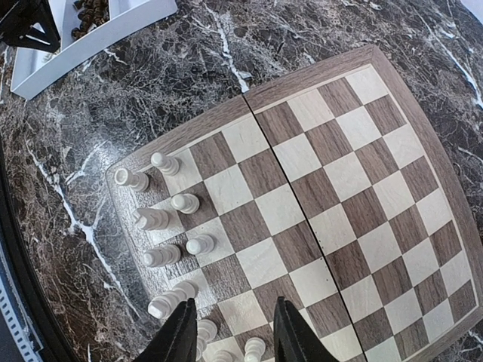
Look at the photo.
Going 10 cm along the direction the fingers point: short of the white tray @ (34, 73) still? Return JSON. Answer: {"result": true}
Is the pawn @ (167, 164) positioned to the left or right of the gripper in this frame? Return JSON. Answer: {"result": "left"}
Based on the hand-eye camera, up or down to aim at the pawn @ (167, 164)? Return JSON. Answer: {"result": "up"}
hmm, the white tray... left of my hand or right? Return JSON. Answer: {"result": "left"}
Check whether the board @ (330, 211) sits less than 15 cm away from the jaw tips. Return JSON. Answer: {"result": true}
In the gripper's own coordinates, how far up or down is the white tray from its approach axis, in cm? Return JSON. Use signs: + is up. Answer: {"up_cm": 10.8}
